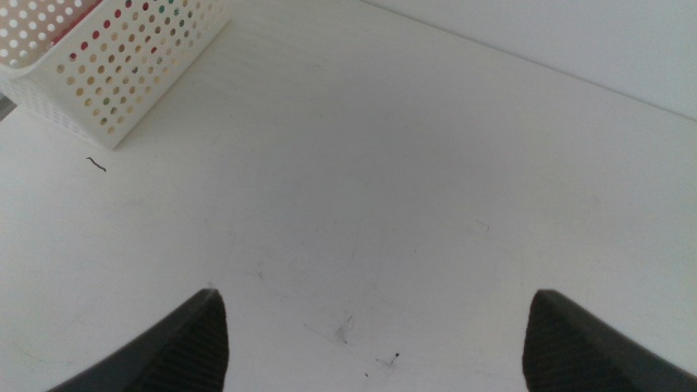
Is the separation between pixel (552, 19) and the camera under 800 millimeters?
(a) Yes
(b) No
(a)
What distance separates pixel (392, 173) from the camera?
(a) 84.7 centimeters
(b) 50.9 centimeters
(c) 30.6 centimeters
(b)
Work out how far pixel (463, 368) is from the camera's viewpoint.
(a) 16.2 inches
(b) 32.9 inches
(a)
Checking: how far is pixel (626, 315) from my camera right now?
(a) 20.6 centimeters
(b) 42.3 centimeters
(b)
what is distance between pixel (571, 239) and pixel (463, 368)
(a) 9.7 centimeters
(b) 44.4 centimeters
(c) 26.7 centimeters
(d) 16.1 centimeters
(d)
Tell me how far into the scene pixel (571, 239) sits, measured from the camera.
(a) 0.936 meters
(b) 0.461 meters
(b)
